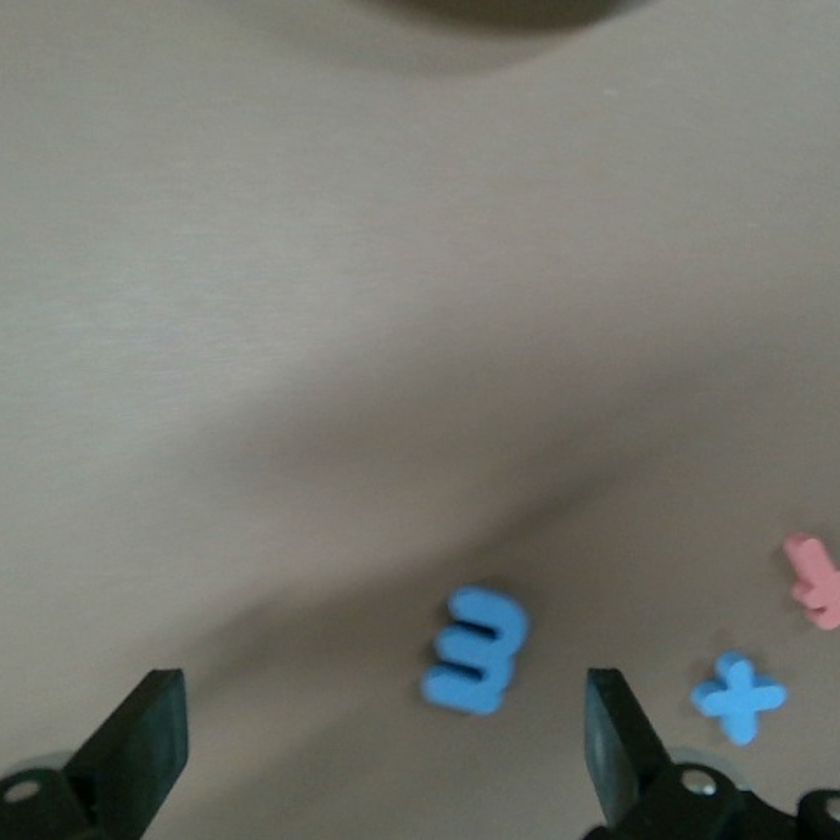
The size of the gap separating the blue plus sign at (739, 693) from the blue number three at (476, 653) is 6.4 cm.
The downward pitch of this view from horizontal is 82 degrees.
